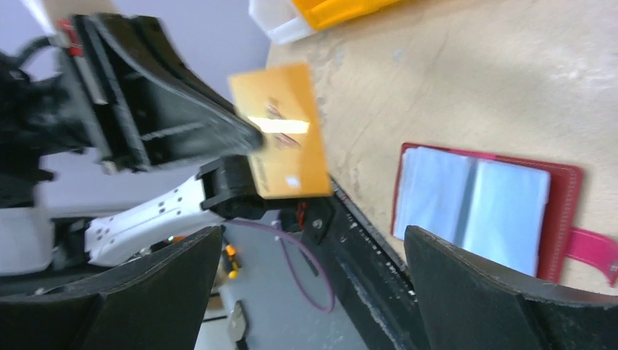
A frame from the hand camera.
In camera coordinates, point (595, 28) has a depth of 19.9 centimeters.
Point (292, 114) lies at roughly 19.6 centimeters from the camera.
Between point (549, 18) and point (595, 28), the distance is 3.0 centimeters.
